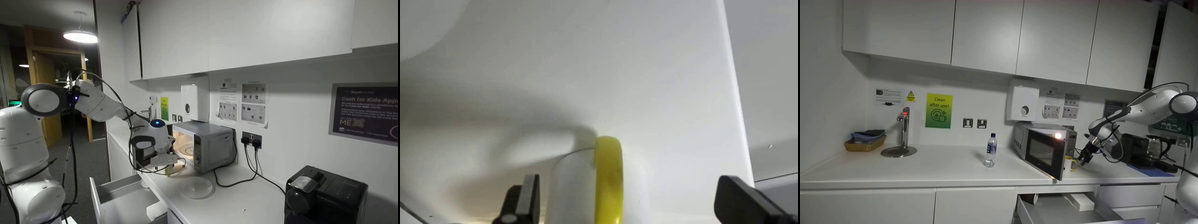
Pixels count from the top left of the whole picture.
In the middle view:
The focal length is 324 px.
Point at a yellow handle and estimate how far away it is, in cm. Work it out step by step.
Location: (609, 194)
Endpoints: (595, 196), (622, 196)
Apparent size = 622 - 595 = 27 px
True size ~ 1.5 cm
Depth = focal length * true size / apparent size = 324 * 1.5 / 27 = 18.0 cm
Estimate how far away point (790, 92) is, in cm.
43.0
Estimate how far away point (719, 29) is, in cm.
17.7
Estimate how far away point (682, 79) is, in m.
0.20
